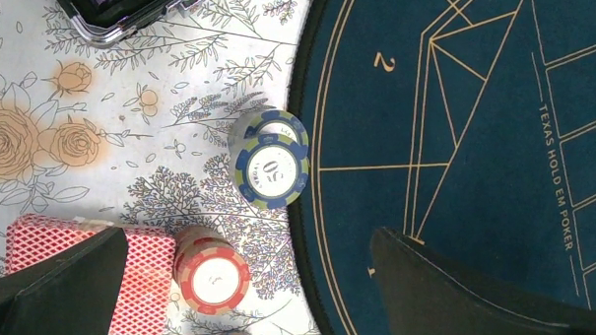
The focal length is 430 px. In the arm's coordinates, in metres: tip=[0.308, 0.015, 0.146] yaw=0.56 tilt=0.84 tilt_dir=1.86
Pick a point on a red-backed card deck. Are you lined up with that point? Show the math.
Red-backed card deck: pixel (41, 236)
Where the gripper would land if lowered straight down: (193, 192)
Error right in the image ~ -0.088 m
Error up in the image ~ -0.022 m
Image right, in the arm's axes = (cos(yaw), sin(yaw)) = (cos(0.56), sin(0.56)) = (0.847, 0.531)
Image up, in the arm's axes = (-sin(yaw), cos(yaw)) = (-0.531, 0.847)
Move = error right * image right + error up * image up = -0.088 * (0.847, 0.531) + (-0.022) * (-0.531, 0.847) = (-0.063, -0.065) m
New position = tip + move = (0.308, 0.015) + (-0.063, -0.065) = (0.245, -0.050) m
Distance to move = sqrt((-0.063)**2 + (-0.065)**2) = 0.091 m
Lined up (within 0.02 m)? 0.091 >= 0.02, so no
